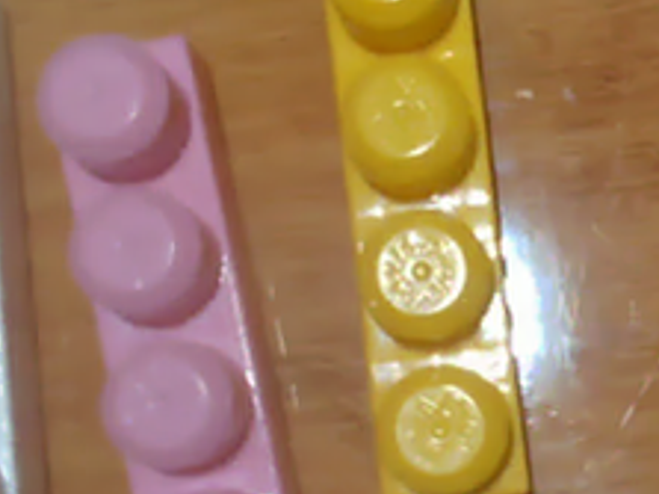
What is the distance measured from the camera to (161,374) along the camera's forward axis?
0.269 metres

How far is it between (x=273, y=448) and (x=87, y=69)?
0.085 metres

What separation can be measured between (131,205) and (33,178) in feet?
0.169

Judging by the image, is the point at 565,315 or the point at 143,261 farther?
the point at 565,315

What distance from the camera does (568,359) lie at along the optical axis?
294 millimetres

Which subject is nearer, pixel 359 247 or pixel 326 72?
pixel 359 247

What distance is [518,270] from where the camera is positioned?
299 millimetres

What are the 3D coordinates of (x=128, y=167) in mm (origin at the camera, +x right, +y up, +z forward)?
(-40, 16, 285)

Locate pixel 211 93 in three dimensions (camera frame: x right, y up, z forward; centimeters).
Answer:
(-2.6, 3.4, 30.8)

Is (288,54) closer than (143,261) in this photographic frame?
No

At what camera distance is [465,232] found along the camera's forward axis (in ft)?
0.876

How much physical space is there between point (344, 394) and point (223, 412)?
4.0 cm

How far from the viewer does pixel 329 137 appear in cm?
31.1

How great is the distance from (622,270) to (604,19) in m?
0.058

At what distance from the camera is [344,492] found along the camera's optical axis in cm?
29.8

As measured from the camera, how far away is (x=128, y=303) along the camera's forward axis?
274mm

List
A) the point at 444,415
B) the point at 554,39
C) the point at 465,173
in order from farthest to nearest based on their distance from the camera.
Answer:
the point at 554,39
the point at 465,173
the point at 444,415

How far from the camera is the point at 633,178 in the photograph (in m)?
0.298

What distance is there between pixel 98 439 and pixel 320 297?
0.059m

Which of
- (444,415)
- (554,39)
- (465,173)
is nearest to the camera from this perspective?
(444,415)

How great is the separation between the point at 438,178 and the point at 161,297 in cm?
6.1

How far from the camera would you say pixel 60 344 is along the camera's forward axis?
0.313 metres

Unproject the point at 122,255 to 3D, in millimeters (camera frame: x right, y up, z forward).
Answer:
(-40, -2, 274)
